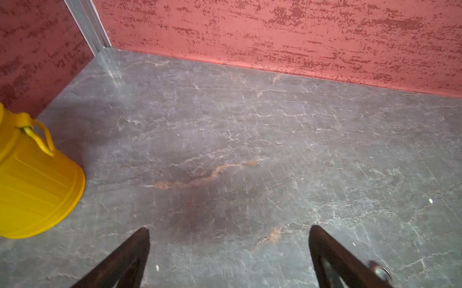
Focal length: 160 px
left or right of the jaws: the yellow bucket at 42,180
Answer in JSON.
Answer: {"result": "left"}
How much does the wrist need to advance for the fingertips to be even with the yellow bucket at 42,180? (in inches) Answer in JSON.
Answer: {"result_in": 2.6}
